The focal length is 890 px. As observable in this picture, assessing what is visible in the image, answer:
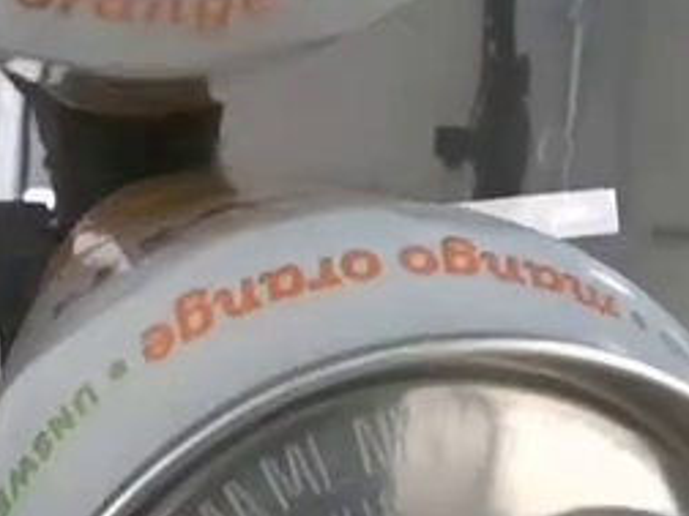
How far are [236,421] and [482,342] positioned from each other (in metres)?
0.01

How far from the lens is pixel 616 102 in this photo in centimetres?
18.4

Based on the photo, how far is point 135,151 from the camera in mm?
159

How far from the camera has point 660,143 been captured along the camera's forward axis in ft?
0.61

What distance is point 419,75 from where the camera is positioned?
175mm

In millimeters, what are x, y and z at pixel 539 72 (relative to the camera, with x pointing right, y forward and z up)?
(37, 180, 36)

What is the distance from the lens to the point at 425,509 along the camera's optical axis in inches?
2.14

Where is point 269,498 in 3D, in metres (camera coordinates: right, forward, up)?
(-0.005, 0.053, -0.015)

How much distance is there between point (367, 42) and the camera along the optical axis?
0.17 metres

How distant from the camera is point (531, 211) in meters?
0.18

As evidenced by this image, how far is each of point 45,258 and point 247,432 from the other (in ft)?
0.38

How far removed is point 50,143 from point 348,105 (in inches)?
2.26

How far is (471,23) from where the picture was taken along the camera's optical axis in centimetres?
17.6

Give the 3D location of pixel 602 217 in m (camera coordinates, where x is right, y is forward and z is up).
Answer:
(0.050, 0.185, 0.008)

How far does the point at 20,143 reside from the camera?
0.15 meters
